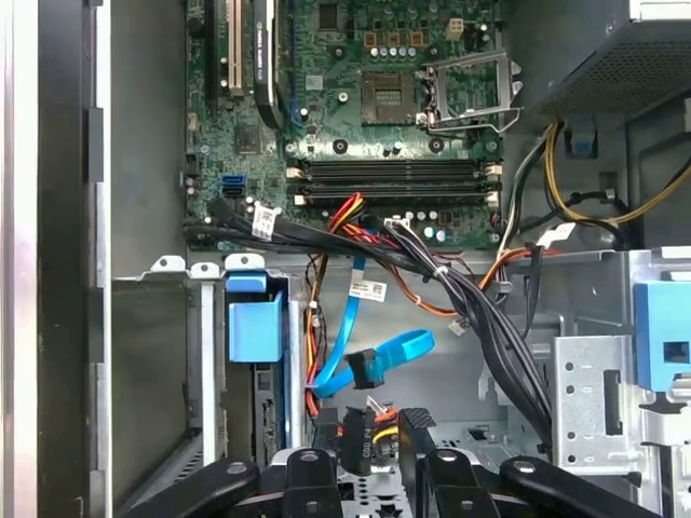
How much deeper does the spot at x=365, y=144 sit in the image than the spot at x=70, y=46? Use centimeters. No need to be exact. Answer in a sentence.
=> The spot at x=365, y=144 is farther by 16 cm.
does the spot at x=565, y=86 exceed 20 cm in distance from the camera
=> Yes.
the depth at the spot at x=25, y=161? Use centimeters. No need to be exact. Answer in a sentence.
=> It's about 35 cm away.
